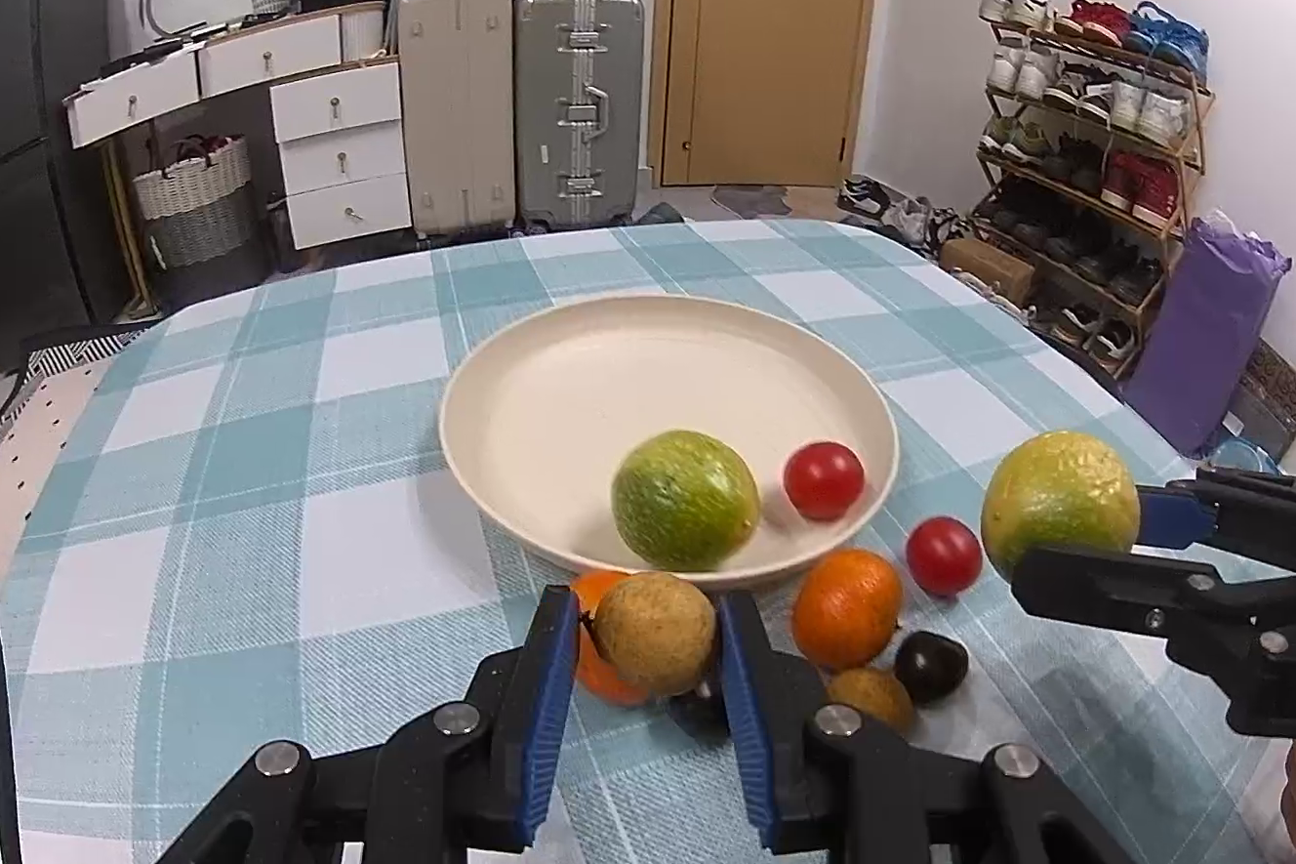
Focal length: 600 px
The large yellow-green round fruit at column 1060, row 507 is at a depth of 12.5 centimeters.
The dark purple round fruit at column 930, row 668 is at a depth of 16.8 centimeters.
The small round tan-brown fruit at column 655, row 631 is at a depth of 11.2 centimeters.
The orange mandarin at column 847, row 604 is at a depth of 16.7 centimeters.
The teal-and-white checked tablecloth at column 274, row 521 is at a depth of 22.4 centimeters.
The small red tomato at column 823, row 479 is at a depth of 22.3 centimeters.
